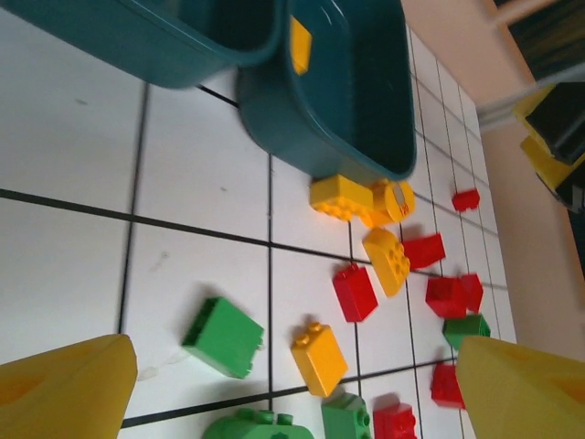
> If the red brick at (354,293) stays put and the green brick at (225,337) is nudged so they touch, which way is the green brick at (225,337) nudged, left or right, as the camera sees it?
Right.
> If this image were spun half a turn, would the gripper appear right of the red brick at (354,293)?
Yes.
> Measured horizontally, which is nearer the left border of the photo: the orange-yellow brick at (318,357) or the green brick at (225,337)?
The green brick.
